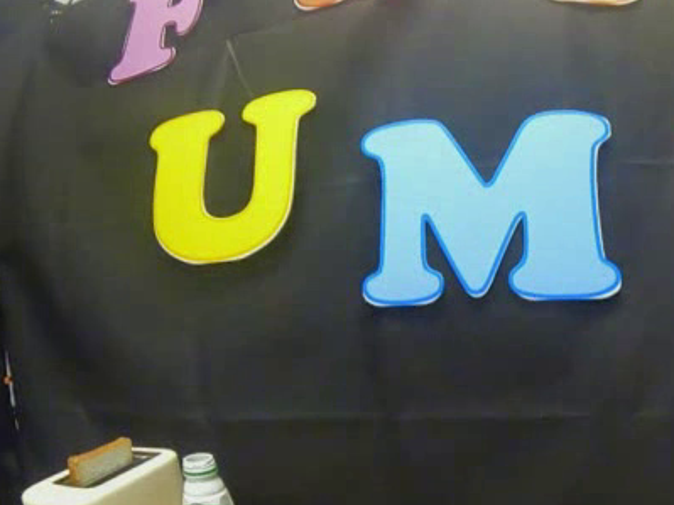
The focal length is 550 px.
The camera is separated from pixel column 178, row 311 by 89.1 centimeters.
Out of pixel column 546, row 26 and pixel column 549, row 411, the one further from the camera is pixel column 546, row 26.
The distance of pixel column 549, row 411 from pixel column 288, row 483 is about 41.7 centimeters.
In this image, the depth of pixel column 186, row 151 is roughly 93.7 centimeters.
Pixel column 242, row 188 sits 88.1 centimeters from the camera.
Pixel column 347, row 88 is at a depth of 84.4 centimeters.
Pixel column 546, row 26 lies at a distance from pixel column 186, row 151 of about 61.2 centimeters.
